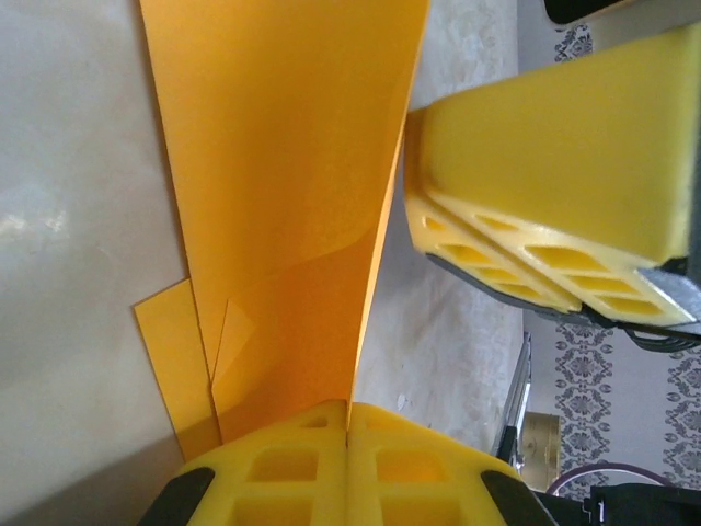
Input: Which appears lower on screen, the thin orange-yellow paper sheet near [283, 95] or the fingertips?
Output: the fingertips
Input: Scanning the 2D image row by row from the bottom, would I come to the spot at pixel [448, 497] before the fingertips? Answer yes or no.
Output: yes
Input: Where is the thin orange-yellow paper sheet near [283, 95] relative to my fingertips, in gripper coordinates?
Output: left by 1.2 centimeters; up by 6.6 centimeters; forward by 1.3 centimeters
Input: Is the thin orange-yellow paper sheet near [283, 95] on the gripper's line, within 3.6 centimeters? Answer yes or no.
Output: no
